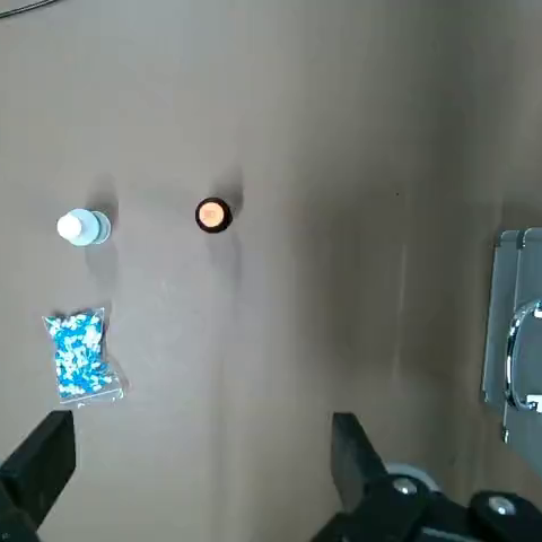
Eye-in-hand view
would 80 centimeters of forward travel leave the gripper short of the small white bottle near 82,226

no

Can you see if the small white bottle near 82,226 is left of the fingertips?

yes

